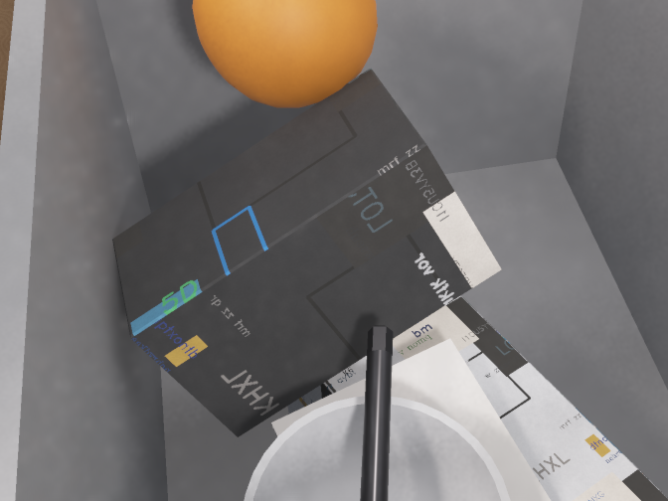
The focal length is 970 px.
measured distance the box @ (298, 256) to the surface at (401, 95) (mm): 209
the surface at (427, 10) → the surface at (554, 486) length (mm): 247
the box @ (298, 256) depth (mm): 336
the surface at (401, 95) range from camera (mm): 521
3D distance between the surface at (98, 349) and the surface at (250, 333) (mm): 57
